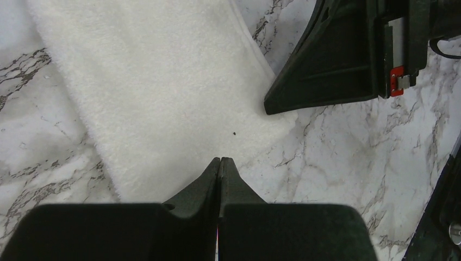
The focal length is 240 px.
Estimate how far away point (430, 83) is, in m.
0.35
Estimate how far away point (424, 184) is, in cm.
30.9
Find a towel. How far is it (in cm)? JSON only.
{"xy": [163, 68], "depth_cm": 17.6}
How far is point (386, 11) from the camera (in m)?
0.14
